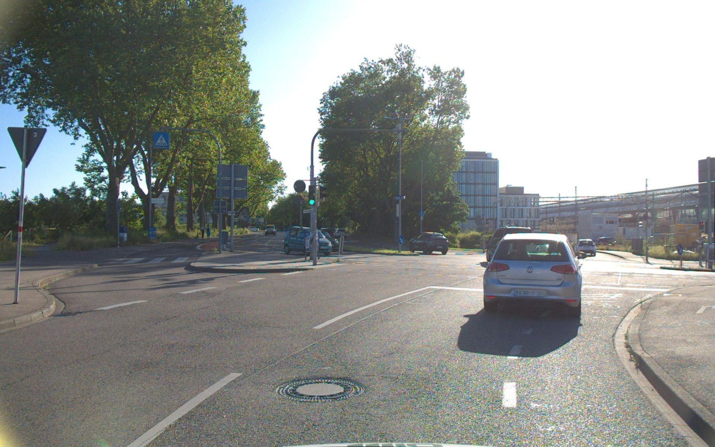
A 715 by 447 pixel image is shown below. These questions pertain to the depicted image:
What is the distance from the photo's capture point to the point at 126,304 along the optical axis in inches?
466

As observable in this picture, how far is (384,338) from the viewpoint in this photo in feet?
27.1

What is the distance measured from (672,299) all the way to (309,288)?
807cm

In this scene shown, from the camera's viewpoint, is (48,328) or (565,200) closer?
(48,328)

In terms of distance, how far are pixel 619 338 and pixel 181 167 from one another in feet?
196

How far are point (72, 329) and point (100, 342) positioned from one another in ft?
4.85

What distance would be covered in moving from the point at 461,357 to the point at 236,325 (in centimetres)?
381

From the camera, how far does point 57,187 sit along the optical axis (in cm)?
5749

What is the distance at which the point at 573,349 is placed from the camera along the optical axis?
766cm

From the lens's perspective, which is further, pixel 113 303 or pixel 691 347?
pixel 113 303

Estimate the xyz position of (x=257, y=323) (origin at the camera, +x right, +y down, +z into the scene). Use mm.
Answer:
(-1662, 1545, 9448)

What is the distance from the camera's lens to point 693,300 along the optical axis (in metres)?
12.1

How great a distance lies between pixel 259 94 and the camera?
79.0 meters

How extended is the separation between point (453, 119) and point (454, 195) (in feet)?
29.3

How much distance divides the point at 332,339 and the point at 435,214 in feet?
203

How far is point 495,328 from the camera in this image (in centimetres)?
925

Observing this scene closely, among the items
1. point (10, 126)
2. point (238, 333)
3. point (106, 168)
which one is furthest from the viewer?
point (106, 168)

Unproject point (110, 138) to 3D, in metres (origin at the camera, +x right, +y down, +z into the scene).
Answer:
(-18.06, -5.55, 43.01)

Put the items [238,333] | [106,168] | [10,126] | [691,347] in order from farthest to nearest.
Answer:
1. [106,168]
2. [10,126]
3. [238,333]
4. [691,347]

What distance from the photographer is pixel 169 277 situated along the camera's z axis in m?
18.4

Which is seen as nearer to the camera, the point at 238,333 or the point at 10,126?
the point at 238,333

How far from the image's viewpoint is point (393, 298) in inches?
505

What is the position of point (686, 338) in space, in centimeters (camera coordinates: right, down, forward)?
(442, 154, 823)
